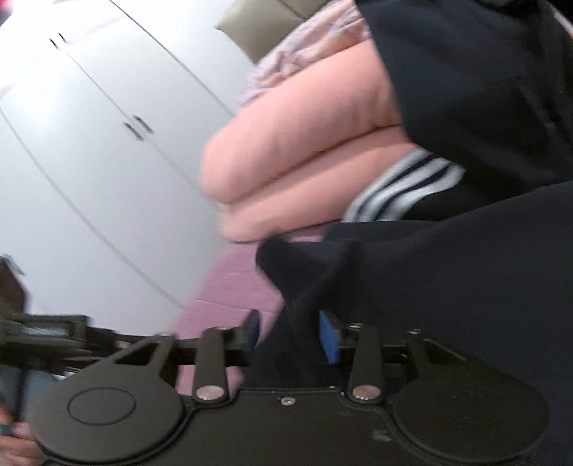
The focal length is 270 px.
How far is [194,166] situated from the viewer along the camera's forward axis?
1.100 m

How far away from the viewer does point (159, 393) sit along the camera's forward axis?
0.051 meters

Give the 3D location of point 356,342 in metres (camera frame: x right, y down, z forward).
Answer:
(0.023, 0.033, 0.088)

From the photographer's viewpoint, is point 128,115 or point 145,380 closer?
point 145,380

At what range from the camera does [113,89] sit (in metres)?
0.848

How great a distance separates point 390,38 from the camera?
0.686 ft

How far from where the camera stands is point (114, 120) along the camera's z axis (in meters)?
0.877

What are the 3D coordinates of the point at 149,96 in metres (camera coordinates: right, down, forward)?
(-0.652, -0.702, 0.952)

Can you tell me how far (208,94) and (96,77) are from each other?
58.9 cm

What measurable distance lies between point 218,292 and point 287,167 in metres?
0.252

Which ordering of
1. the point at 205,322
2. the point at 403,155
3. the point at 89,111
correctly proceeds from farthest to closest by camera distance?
the point at 89,111
the point at 205,322
the point at 403,155

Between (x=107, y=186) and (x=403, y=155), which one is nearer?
(x=403, y=155)

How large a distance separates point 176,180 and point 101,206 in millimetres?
349

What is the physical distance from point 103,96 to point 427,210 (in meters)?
1.314

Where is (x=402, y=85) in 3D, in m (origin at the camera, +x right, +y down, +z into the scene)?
(0.111, -0.162, 0.211)

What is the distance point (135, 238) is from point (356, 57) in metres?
1.013

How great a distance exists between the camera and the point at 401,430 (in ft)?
0.136

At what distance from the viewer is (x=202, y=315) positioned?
1.456 feet

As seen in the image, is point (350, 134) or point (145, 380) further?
point (350, 134)

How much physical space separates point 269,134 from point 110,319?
0.967 metres

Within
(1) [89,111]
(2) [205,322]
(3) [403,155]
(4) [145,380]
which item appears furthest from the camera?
(1) [89,111]

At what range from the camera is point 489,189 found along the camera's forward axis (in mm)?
192

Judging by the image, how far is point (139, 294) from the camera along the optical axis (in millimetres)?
952
